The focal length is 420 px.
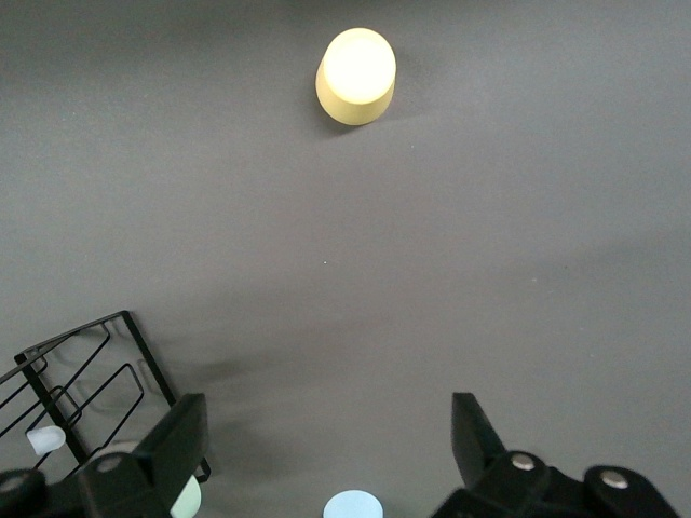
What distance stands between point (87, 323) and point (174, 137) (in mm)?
230

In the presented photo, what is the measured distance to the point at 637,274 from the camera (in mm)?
474

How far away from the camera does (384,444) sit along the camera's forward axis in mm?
515

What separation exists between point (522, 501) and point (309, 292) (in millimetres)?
382

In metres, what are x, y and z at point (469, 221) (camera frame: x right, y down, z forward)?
(0.130, -0.042, 0.450)

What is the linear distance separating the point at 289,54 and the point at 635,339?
1.654 ft

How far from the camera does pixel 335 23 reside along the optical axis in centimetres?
39.6

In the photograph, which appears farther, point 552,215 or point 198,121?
point 552,215

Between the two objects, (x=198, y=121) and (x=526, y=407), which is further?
(x=526, y=407)

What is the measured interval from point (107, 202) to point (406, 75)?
331 mm

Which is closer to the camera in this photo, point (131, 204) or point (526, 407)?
point (131, 204)

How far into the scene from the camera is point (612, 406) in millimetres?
516

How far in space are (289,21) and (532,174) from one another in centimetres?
28.9

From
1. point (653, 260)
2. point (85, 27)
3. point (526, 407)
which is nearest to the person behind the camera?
point (85, 27)

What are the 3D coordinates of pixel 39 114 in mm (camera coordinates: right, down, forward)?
(-303, -143, 406)

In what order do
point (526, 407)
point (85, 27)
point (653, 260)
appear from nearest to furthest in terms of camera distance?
point (85, 27) → point (653, 260) → point (526, 407)

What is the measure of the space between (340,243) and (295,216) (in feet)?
0.184

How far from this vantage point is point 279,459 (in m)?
0.515

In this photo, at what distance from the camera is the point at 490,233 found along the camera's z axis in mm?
454

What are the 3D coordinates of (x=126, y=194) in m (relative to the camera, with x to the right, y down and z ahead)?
(-0.229, -0.068, 0.429)

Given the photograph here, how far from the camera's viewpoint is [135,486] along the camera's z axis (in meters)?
0.094

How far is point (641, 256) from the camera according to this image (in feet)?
1.536

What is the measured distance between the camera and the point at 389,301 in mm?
469
